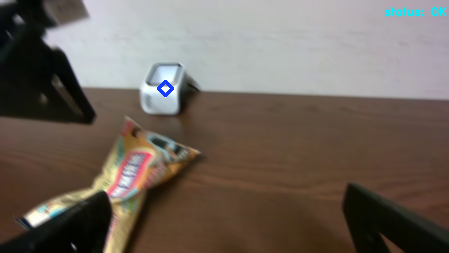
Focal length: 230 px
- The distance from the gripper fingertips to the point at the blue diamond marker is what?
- 42.5 cm
